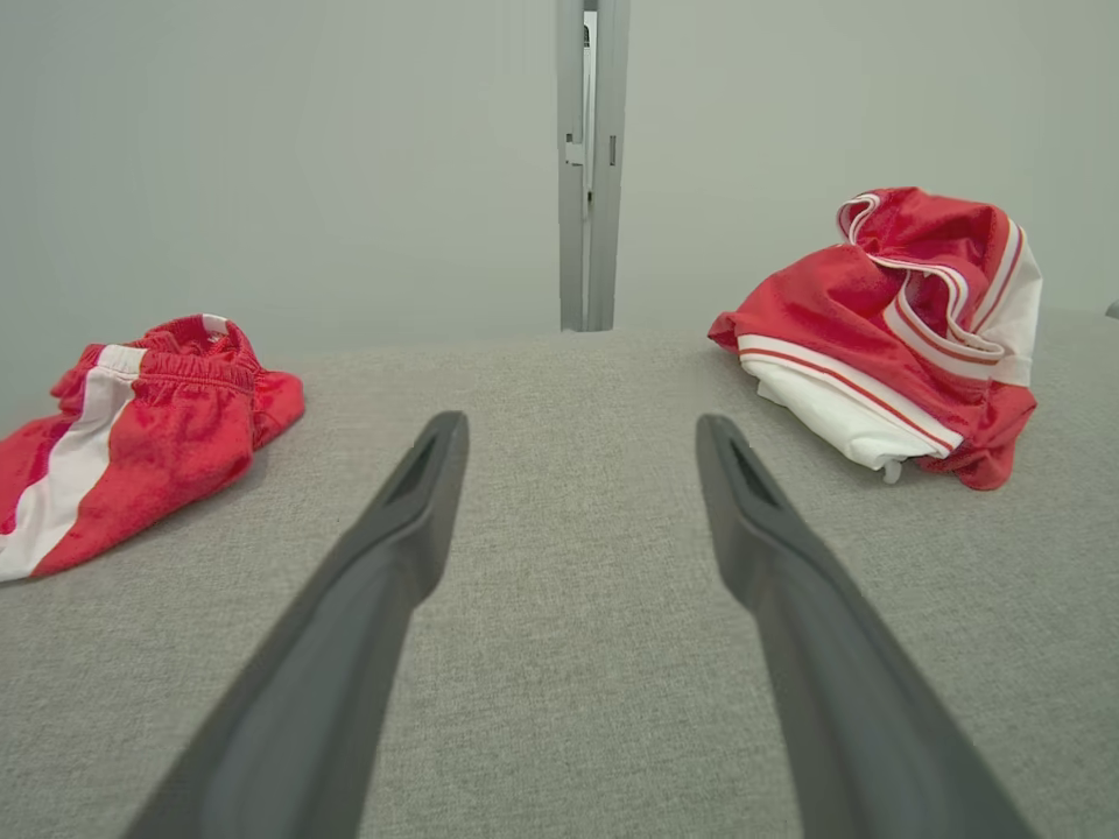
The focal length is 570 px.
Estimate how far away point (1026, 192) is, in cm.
84.2
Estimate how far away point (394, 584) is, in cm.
7.5
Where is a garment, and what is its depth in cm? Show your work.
Location: (881, 333)
Opposite edges: (813, 254), (1032, 410)
Size in the image = √((1032 - 813)² + (410 - 254)²) = 269 px
True size ≈ 15.3 cm
Distance = focal length × true size / size in the image = 570 × 15.3 / 269 = 32.4 cm
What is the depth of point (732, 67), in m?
0.69
